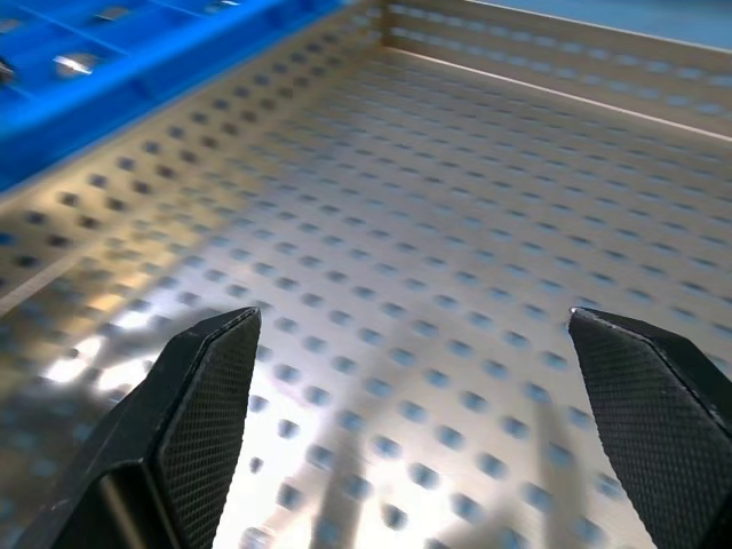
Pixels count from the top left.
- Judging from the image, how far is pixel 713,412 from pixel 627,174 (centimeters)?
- 20.1cm
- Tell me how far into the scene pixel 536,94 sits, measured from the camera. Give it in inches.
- 11.1in
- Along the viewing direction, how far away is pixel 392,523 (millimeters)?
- 139mm
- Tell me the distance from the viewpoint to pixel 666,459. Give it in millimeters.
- 69mm
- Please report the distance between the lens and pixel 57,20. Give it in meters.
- 0.317m
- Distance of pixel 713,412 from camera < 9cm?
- yes
